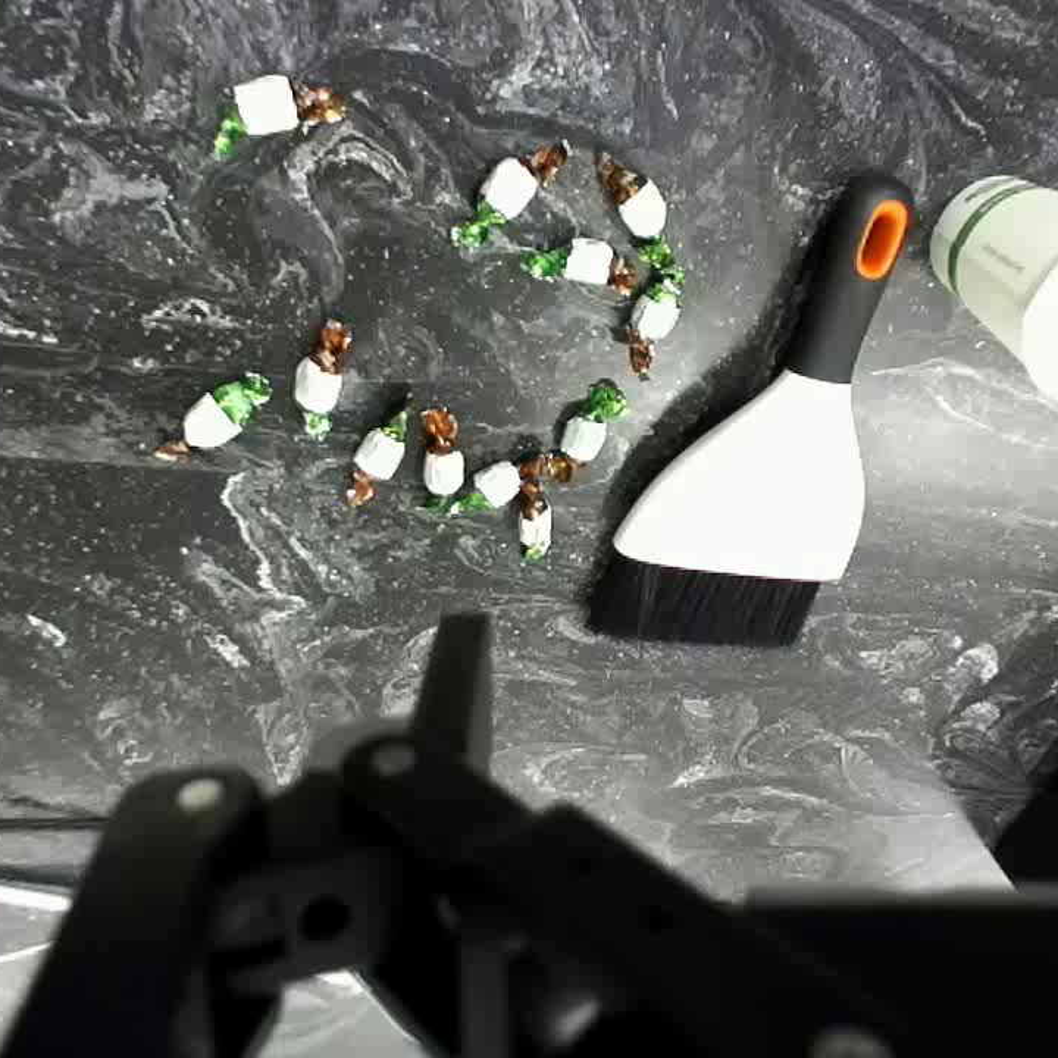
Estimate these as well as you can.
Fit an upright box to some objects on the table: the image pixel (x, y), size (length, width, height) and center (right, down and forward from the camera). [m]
1. wrapped candy: [641, 206]; [0.037, 0.019, 0.016]; [0.046, -0.154, 0.495] m
2. wrapped candy: [224, 412]; [0.061, 0.019, 0.015]; [-0.149, -0.052, 0.515] m
3. wrapped candy: [318, 378]; [0.058, 0.020, 0.015]; [-0.100, -0.070, 0.515] m
4. wrapped candy: [656, 312]; [0.052, 0.020, 0.015]; [0.059, -0.106, 0.532] m
5. wrapped candy: [443, 466]; [0.039, 0.019, 0.015]; [-0.045, -0.039, 0.552] m
6. wrapped candy: [584, 434]; [0.041, 0.019, 0.015]; [0.032, -0.057, 0.559] m
7. white hand brush: [736, 540]; [0.280, 0.130, 0.033]; [0.133, -0.052, 0.579] m

